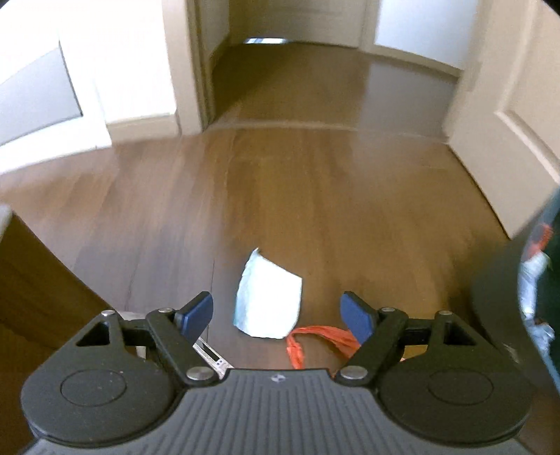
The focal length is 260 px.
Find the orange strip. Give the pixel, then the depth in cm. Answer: (337, 336), 30.4 cm
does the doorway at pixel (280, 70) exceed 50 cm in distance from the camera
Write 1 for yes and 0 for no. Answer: 1
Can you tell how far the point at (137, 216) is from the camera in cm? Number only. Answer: 44.7
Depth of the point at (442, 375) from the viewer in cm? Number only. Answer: 5.2
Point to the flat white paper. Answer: (267, 301)
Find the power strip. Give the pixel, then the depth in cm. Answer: No power strip visible
